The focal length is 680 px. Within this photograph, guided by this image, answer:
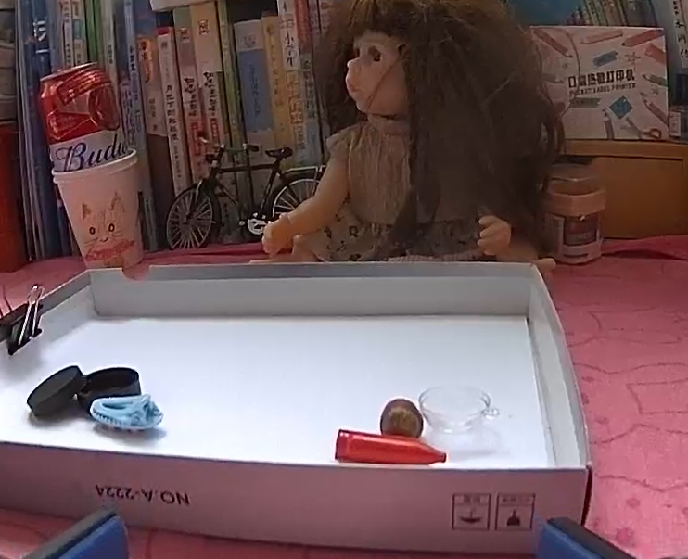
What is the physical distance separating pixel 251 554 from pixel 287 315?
228 mm

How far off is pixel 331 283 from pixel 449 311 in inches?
2.93

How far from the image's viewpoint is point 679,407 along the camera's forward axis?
0.976ft

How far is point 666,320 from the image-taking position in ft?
1.313

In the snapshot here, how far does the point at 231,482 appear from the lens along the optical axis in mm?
218

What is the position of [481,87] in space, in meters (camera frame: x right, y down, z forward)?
(0.090, -0.128, 0.440)

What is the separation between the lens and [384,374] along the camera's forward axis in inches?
13.65

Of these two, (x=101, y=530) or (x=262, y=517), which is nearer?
(x=101, y=530)

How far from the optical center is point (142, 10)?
600mm

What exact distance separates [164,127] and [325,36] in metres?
0.186

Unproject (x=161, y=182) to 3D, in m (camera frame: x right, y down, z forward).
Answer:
(-0.172, -0.095, 0.641)

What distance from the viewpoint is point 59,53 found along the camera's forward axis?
0.592 meters

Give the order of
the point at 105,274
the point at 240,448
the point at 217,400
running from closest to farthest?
the point at 240,448 < the point at 217,400 < the point at 105,274

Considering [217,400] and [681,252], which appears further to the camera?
[681,252]

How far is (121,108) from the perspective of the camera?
62.4cm

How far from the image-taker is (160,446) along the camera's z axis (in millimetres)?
292

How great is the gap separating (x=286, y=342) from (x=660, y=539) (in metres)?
0.239

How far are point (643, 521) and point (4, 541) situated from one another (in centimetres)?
23.9

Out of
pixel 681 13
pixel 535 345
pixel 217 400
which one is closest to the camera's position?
pixel 217 400

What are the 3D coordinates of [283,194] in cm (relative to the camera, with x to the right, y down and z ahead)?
(-5.4, -7.7, 61.4)

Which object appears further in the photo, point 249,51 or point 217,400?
point 249,51

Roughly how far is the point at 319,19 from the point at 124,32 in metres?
0.184

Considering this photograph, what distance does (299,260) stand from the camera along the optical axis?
499 millimetres
